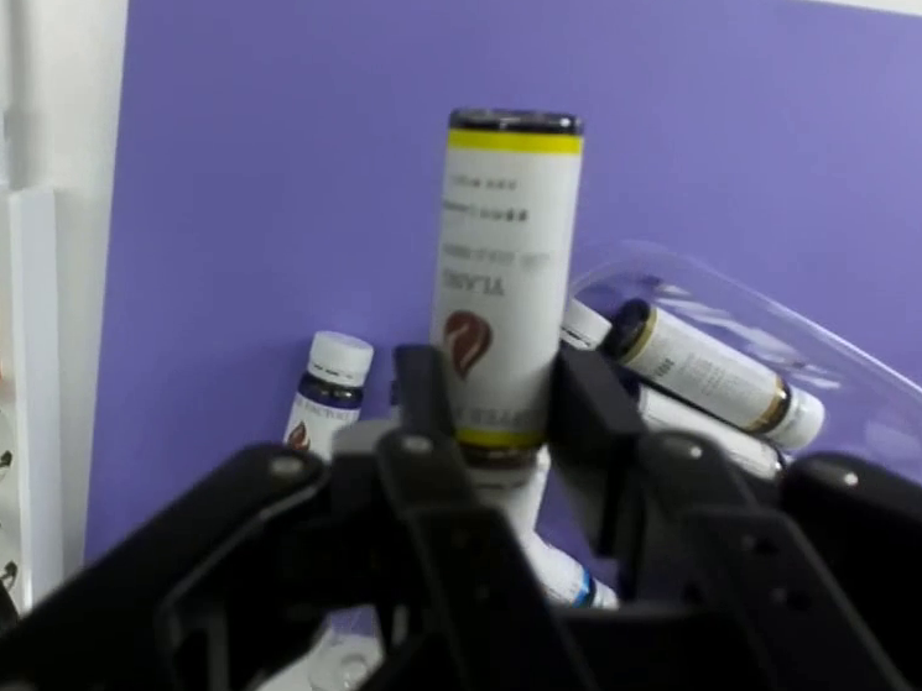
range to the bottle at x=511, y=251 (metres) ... 0.155
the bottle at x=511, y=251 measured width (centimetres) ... 2.3
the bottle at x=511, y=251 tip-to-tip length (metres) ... 0.063
